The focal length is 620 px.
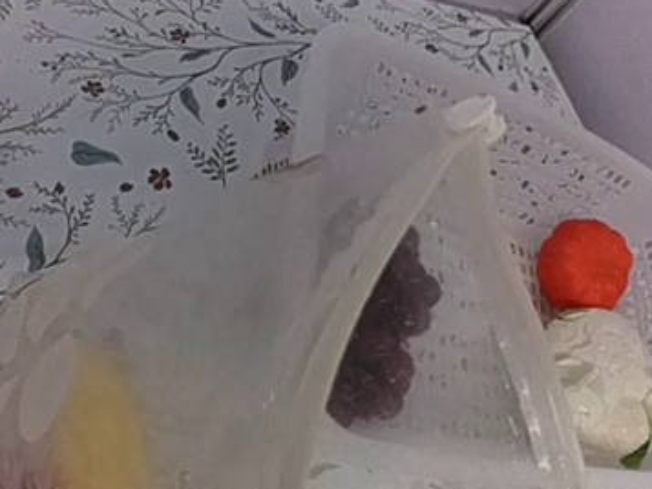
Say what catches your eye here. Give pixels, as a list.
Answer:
- zipper strip (342, 301)

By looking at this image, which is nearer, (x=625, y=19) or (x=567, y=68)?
(x=625, y=19)

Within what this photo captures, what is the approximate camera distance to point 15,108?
0.354 m

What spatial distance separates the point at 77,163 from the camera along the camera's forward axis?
1.176 ft

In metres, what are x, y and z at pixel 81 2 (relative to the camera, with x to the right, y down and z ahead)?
(-0.180, -0.180, 0.414)

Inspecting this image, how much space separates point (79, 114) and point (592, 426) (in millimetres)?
385

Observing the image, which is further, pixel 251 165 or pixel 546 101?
pixel 546 101

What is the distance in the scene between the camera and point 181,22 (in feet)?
1.478

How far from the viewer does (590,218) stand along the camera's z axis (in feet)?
1.638

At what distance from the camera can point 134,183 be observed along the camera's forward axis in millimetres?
372

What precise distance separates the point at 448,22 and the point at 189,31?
30.2 centimetres

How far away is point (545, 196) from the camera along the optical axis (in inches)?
18.96

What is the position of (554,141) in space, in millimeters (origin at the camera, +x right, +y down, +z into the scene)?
(170, -76, 439)

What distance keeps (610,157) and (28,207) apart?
16.43 inches

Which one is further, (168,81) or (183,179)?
(168,81)

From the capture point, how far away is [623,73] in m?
0.665

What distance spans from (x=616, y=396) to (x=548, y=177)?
0.179m

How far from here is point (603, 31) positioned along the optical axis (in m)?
0.683
